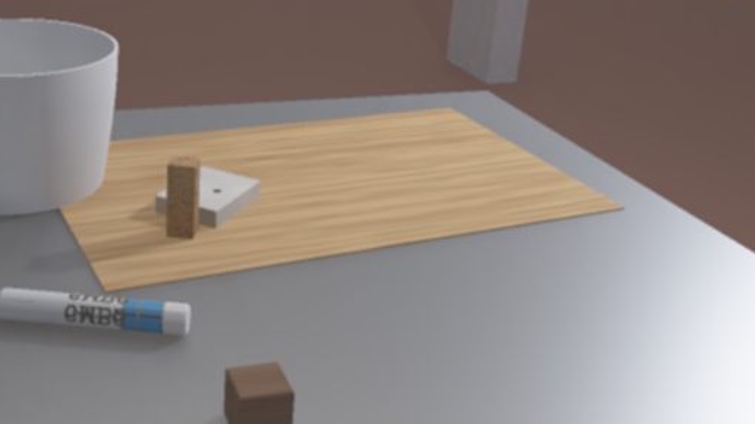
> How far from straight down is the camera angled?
66 deg
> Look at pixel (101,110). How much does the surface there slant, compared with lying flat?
84 deg
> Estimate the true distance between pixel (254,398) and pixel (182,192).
21.2 cm
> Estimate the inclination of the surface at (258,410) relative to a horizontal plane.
90 deg
